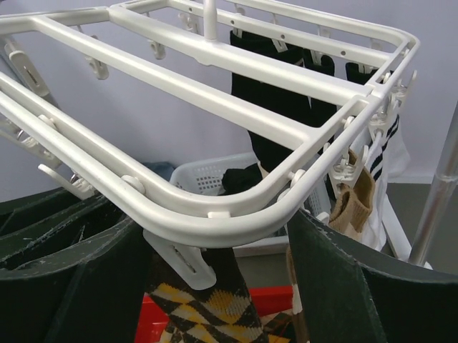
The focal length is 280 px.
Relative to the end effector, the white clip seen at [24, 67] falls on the left.
